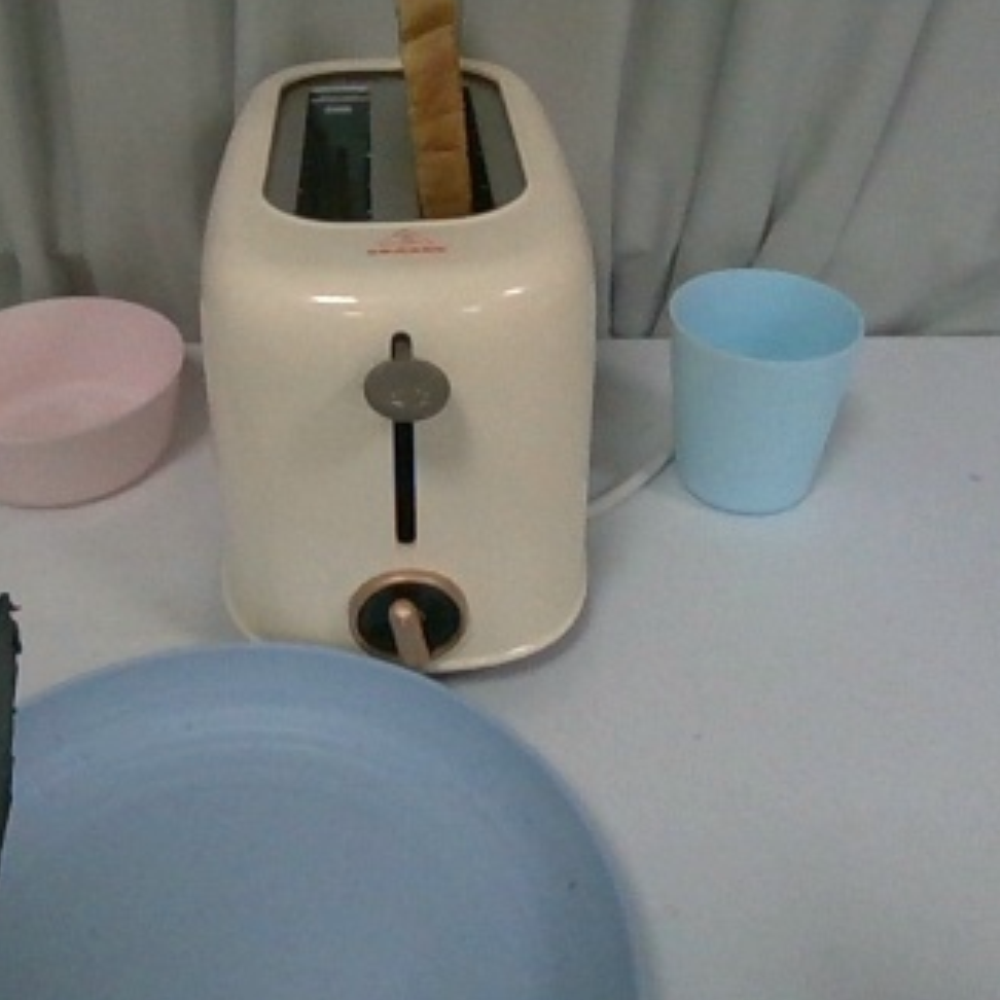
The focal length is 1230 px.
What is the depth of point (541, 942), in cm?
33.4
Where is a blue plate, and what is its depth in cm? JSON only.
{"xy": [276, 844], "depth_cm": 37.1}
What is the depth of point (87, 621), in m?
0.47
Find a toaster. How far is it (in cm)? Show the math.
Position in the image: (399, 359)
Edge pixels: (205, 365), (591, 365)
Apparent size = 591 - 205 = 386 px
Physical size: about 12.1 cm
Depth = focal length * physical size / apparent size = 1230 * 12.1 / 386 = 38.6 cm
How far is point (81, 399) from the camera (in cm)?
58.5
